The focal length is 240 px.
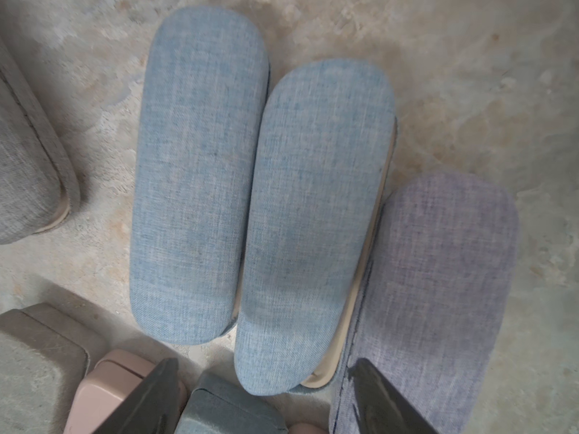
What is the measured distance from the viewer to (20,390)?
5.39 inches

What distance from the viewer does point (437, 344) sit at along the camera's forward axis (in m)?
0.118

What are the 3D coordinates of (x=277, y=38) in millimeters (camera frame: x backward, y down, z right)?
(-141, -94, -8)

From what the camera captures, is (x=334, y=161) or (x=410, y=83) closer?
(x=334, y=161)

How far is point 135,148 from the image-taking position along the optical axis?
0.155 meters

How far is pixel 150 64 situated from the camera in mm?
115

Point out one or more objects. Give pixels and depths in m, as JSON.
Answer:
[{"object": "purple case", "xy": [434, 293], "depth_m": 0.115}, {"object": "blue case", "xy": [197, 179], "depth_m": 0.115}]

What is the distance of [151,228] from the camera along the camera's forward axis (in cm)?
11.6

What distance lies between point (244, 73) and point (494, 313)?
15.5cm

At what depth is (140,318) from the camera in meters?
0.127

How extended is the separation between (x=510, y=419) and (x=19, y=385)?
12.29 inches

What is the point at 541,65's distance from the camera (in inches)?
5.41

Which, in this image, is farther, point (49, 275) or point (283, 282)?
point (49, 275)

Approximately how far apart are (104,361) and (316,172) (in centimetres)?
18.1

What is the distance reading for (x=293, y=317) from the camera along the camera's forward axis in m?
0.123

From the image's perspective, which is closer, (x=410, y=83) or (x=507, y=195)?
(x=507, y=195)

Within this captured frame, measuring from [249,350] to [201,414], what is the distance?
0.053 metres

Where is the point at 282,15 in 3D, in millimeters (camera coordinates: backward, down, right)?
(-140, -104, -5)
